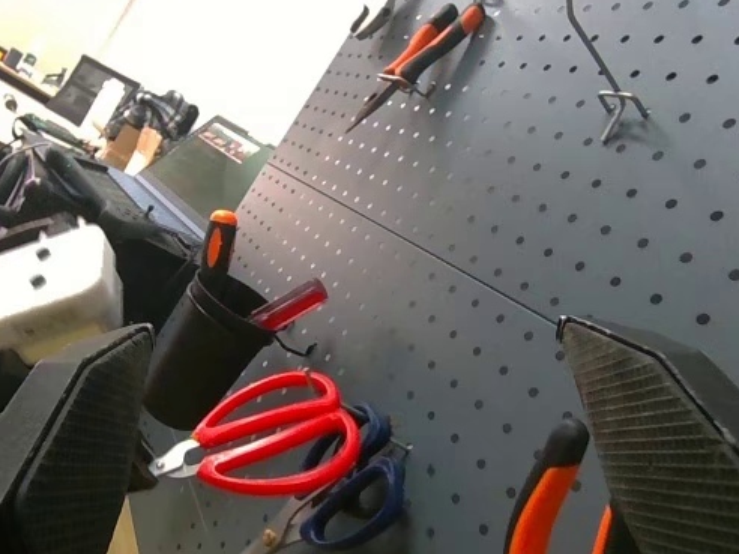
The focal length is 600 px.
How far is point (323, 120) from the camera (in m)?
0.630
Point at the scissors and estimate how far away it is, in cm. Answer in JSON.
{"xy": [319, 418], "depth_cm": 29.8}
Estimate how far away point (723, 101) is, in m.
0.286
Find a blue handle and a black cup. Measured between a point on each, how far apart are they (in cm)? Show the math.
Blue handle: at (386, 470), depth ≈ 32.8 cm
Black cup: at (209, 343), depth ≈ 44.1 cm
Offset across the image ≈ 13.0 cm
Depth offset = 44.1 − 32.8 = 11.3 cm
Distance = √(offset across the image² + depth offset²) = √(13.0² + 11.3²) = 17.2 cm
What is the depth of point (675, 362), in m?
0.078
